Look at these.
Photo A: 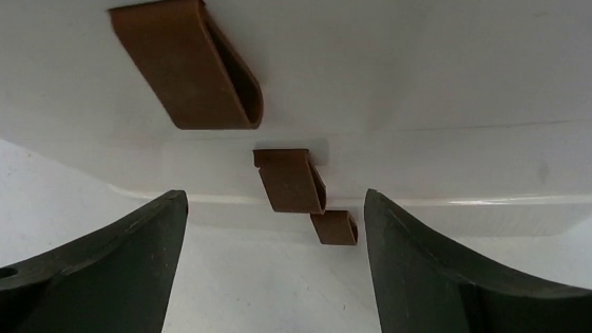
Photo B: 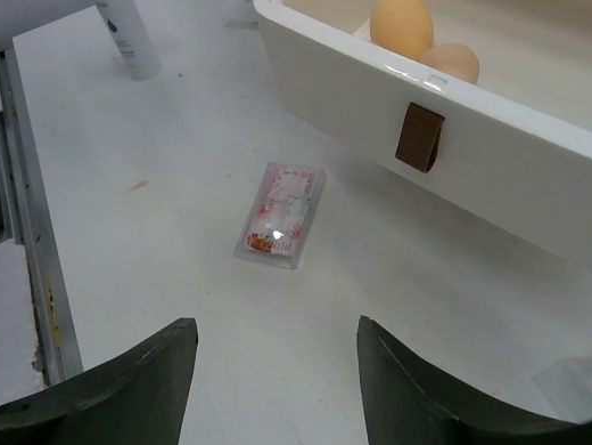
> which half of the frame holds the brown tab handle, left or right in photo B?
right
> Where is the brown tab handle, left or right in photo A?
left
